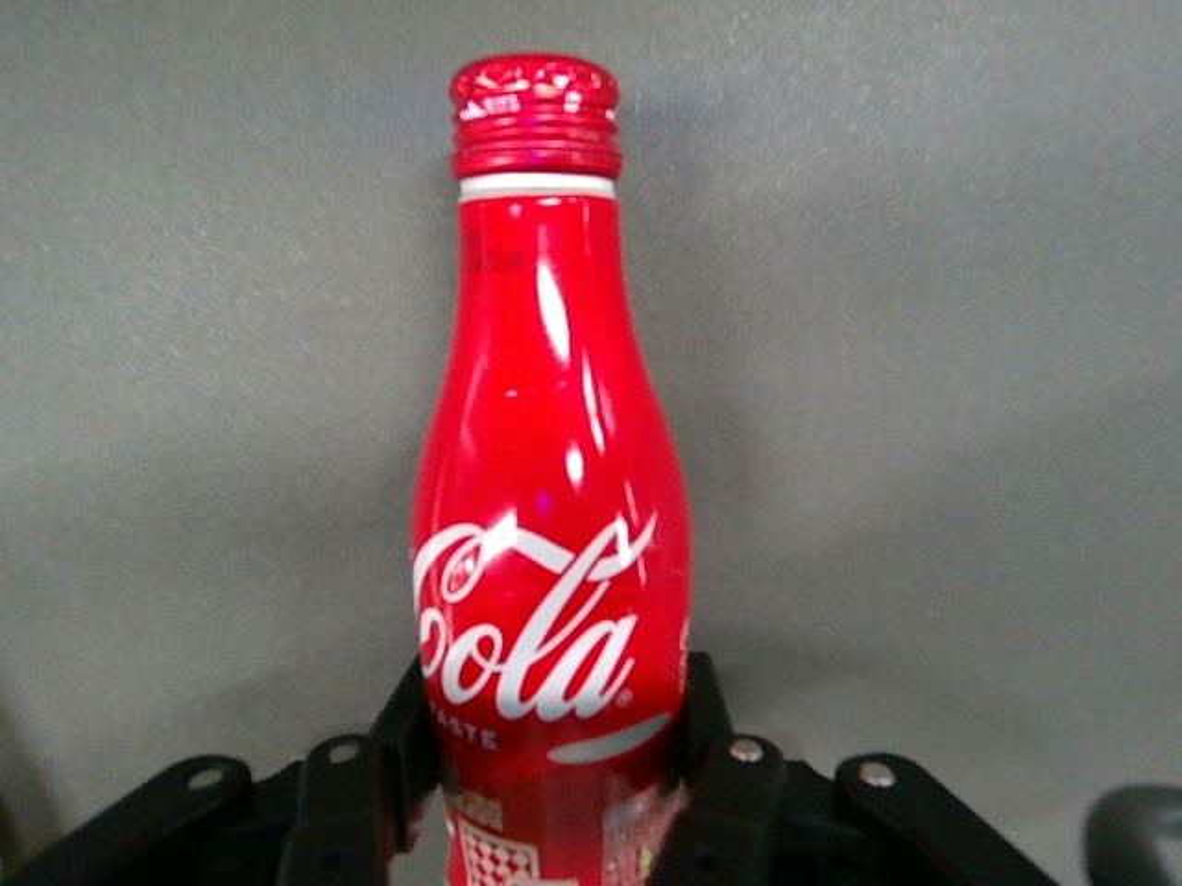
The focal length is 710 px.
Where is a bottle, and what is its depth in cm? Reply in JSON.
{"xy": [551, 517], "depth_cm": 10.4}
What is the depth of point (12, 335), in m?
0.147
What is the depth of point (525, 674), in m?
0.108
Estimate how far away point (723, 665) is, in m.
0.167
